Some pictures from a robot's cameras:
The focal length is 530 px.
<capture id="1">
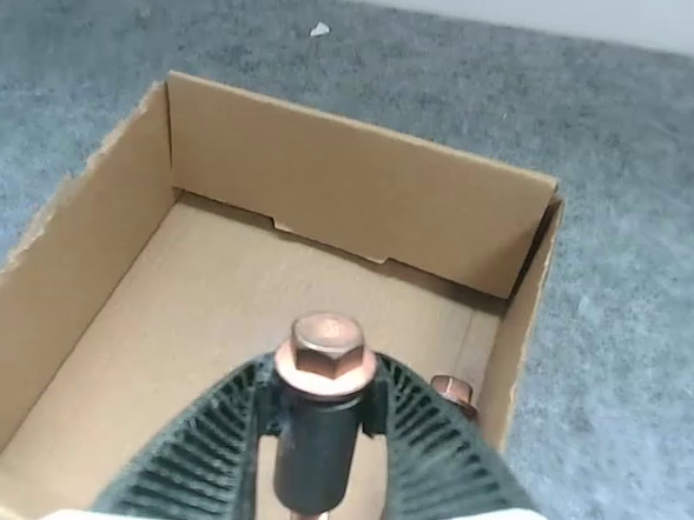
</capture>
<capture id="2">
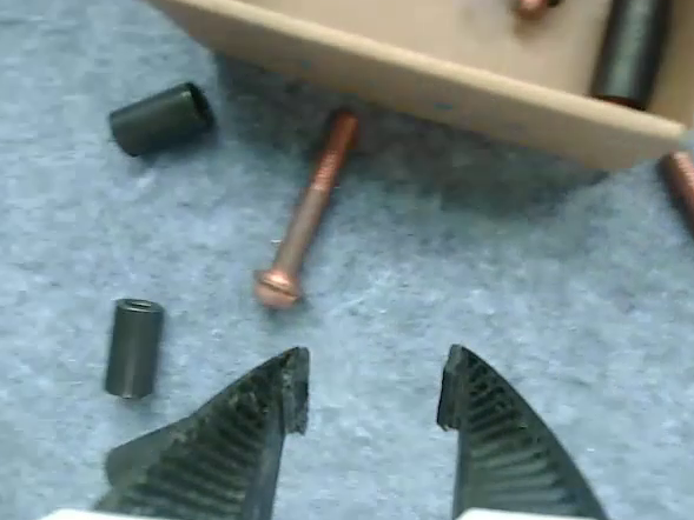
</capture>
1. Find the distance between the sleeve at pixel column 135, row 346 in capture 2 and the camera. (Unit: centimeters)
19.5 cm
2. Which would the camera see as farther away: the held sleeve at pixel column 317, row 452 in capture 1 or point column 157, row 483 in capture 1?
The held sleeve at pixel column 317, row 452 in capture 1
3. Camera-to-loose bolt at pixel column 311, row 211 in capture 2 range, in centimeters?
18.9 cm
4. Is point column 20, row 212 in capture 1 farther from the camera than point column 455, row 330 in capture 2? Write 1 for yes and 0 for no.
1
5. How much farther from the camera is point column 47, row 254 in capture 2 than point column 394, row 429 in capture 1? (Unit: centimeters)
12.1 cm
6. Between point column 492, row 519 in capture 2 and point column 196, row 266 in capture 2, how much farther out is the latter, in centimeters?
13.3 cm
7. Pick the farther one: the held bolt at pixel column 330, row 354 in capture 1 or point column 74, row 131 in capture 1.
Point column 74, row 131 in capture 1
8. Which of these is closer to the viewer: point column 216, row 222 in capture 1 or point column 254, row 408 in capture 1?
Point column 254, row 408 in capture 1
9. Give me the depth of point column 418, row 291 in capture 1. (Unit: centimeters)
21.1 cm
